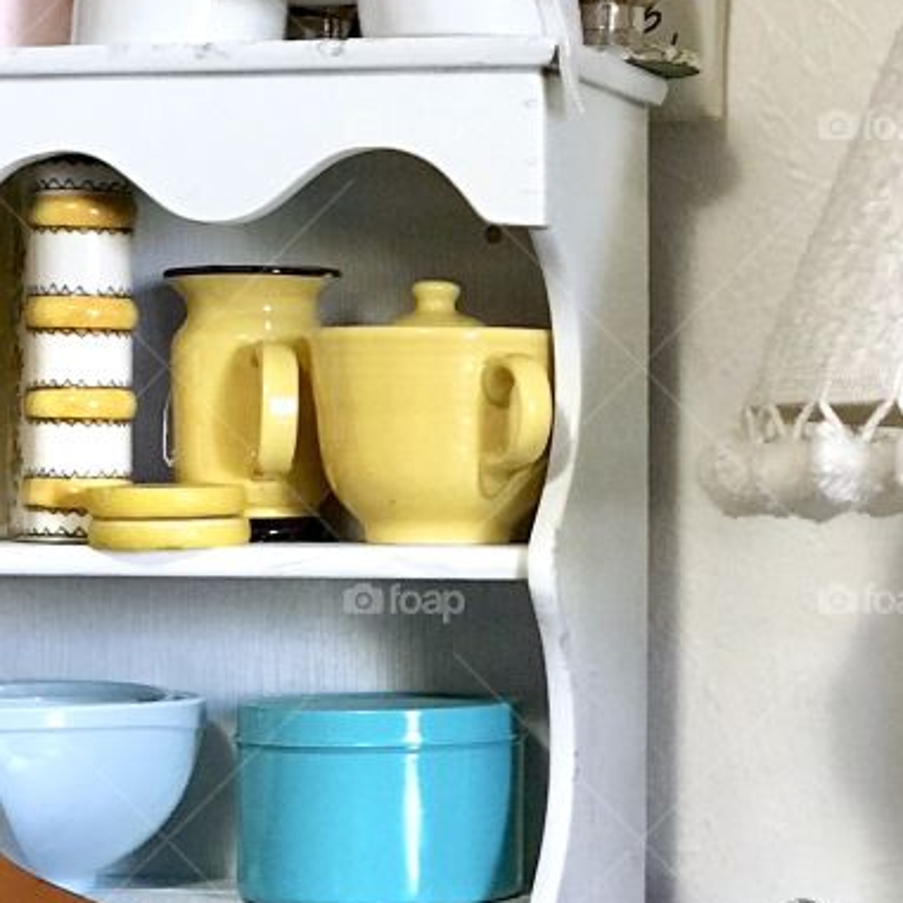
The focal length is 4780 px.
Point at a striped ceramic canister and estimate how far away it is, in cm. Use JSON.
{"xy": [74, 344], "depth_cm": 164.1}
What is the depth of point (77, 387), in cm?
164.0
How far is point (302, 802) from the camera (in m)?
1.584
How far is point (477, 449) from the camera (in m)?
1.572
